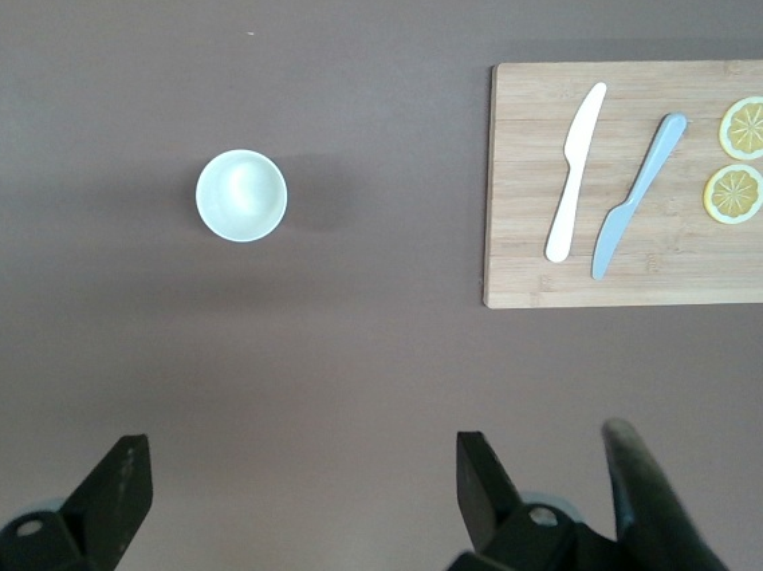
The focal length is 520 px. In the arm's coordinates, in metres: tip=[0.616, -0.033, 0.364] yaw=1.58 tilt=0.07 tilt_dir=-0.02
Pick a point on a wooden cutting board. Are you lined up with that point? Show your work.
Wooden cutting board: pixel (522, 184)
Going straight down, the gripper lands at: (323, 244)
Error right in the image ≈ 0.193 m
Error up in the image ≈ 0.058 m
Image right, in the arm's axes = (cos(yaw), sin(yaw)) = (cos(1.58), sin(1.58)) = (-0.009, 1.000)
Image up, in the arm's axes = (-sin(yaw), cos(yaw)) = (-1.000, -0.009)
Move = error right × image right + error up × image up = 0.193 × (-0.009, 1.000) + 0.058 × (-1.000, -0.009) = (-0.060, 0.192) m
New position = tip + move = (0.616, -0.033) + (-0.060, 0.192) = (0.556, 0.159) m
Length of the move = √((-0.060)² + 0.192²) = 0.201 m
Lined up (within 0.02 m)? 0.201 ≥ 0.02, so no
